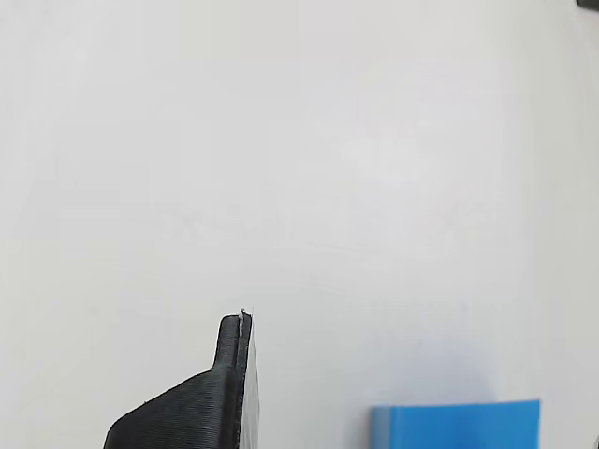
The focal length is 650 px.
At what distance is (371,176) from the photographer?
264 mm

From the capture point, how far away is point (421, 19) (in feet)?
0.948

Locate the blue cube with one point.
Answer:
(456, 426)

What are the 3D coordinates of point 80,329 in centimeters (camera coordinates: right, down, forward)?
(-9.5, 4.1, 24.0)

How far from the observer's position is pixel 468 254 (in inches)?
10.04

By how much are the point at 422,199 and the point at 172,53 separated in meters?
0.129

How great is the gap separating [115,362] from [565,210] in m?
0.199

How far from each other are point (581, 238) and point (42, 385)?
0.776 ft

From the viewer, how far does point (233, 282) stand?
0.814 ft

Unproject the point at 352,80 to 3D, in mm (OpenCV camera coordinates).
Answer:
(15, -64, 276)

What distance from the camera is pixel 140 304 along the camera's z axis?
244 millimetres

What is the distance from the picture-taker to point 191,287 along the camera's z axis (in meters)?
0.247

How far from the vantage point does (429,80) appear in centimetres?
27.8

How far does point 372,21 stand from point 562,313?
157 mm

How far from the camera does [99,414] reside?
23.1 centimetres
